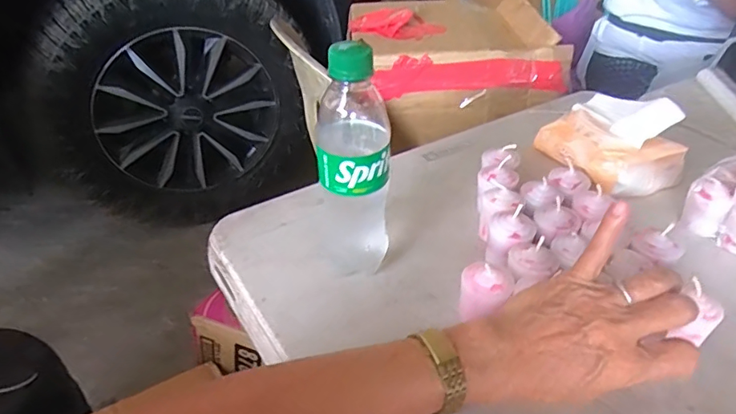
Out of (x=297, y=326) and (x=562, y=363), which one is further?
(x=297, y=326)

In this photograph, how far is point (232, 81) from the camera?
1.469 m

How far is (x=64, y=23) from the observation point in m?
1.192

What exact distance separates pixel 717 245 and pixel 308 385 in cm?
41.5

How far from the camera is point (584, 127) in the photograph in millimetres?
545

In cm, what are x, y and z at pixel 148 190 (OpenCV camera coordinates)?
(-68.0, -5.1, 157.6)

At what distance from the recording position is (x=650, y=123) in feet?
1.722

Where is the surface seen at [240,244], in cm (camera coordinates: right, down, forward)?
(-11.8, 3.4, 47.0)

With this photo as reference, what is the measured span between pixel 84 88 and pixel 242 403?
1.293 m

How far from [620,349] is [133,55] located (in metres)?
1.321

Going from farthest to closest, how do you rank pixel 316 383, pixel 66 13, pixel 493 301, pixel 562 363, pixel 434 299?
1. pixel 66 13
2. pixel 434 299
3. pixel 493 301
4. pixel 562 363
5. pixel 316 383

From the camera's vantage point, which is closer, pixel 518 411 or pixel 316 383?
pixel 316 383

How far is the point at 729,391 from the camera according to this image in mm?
351

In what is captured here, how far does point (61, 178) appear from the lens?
146.8cm

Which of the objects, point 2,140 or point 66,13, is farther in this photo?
point 2,140

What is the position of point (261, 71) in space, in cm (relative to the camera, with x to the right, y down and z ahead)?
(-31.0, -39.7, 148.3)

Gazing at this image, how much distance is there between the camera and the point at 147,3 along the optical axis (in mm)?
1214

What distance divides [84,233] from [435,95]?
4.629ft

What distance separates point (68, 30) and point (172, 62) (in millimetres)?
246

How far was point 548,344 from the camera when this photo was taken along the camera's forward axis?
320 millimetres

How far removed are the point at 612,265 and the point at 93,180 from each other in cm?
146.6

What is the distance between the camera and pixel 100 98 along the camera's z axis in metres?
1.352

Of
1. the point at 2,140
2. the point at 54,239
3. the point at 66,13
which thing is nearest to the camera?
the point at 66,13
